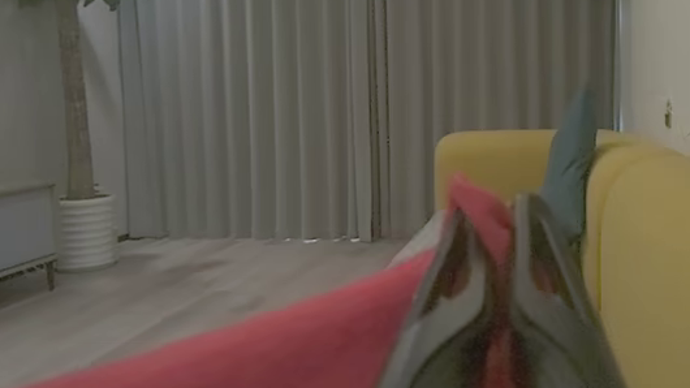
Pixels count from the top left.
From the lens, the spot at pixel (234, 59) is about 408 cm away.
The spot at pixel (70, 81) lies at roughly 361 cm from the camera.
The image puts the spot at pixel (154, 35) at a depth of 421 cm.
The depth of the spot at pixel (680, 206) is 86 cm.
